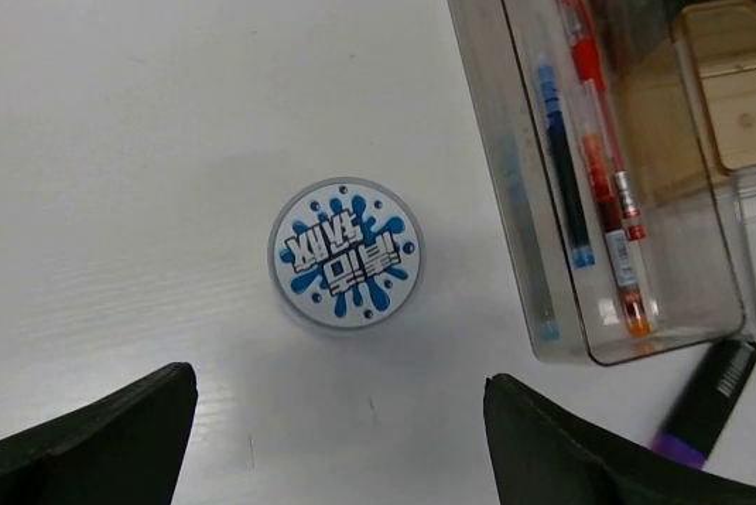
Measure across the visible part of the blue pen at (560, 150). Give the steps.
True size ≈ 12.0 cm
Edge pixels: (541, 57), (585, 266)
Apparent size = √((585 - 541)² + (266 - 57)²) = 214 px
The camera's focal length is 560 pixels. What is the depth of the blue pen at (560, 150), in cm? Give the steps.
Distance from the camera = focal length · true size / apparent size = 560 · 12.0 / 214 = 31.4 cm
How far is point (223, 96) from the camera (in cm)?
29.2
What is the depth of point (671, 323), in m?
0.303
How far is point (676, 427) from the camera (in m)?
0.291
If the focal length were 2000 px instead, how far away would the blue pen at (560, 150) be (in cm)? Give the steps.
Distance from the camera = focal length · true size / apparent size = 2000 · 12.0 / 214 = 112.1 cm
